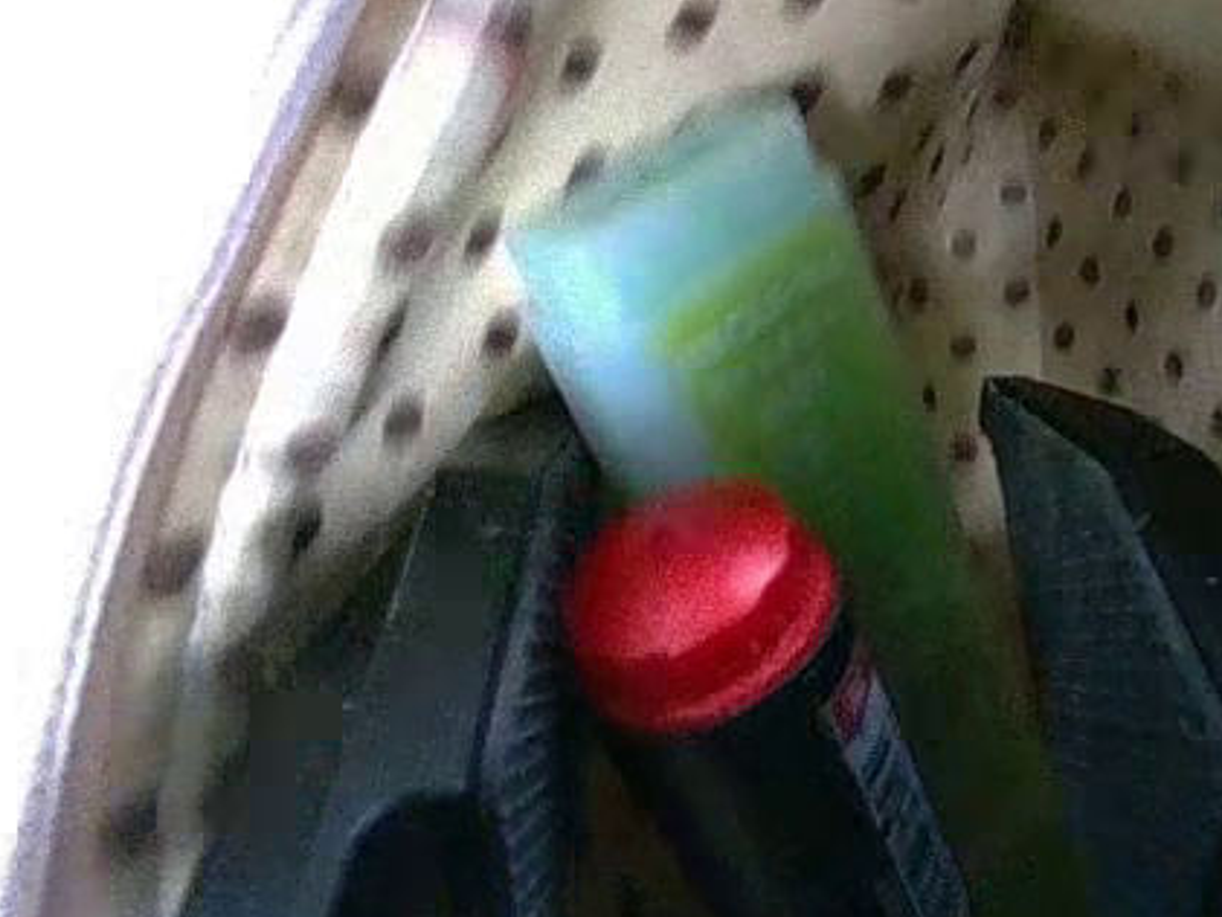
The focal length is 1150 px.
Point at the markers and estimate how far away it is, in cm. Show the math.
Position in the image: (761, 526)
Edges: (666, 828), (898, 728)
Apparent size = √((898 - 666)² + (828 - 728)²) = 253 px
Physical size ≈ 1.8 cm
Depth = focal length · physical size / apparent size = 1150 · 1.8 / 253 = 8.2 cm
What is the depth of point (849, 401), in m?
0.09
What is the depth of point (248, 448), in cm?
7.4
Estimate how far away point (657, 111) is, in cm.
8.6
